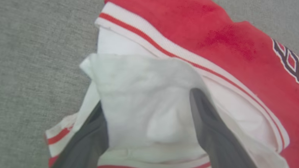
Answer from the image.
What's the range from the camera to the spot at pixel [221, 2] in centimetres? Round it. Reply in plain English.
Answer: 19 centimeters from the camera.
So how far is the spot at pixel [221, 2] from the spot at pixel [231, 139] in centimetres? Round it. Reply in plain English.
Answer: Roughly 17 centimeters.
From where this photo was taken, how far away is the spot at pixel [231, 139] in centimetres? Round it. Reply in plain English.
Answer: The depth is 7 centimeters.
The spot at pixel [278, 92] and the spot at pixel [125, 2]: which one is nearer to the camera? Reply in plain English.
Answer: The spot at pixel [125, 2] is nearer.
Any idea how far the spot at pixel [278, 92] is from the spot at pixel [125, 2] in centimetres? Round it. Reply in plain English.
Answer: roughly 17 centimeters
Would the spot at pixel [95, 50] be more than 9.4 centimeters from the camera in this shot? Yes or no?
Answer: Yes
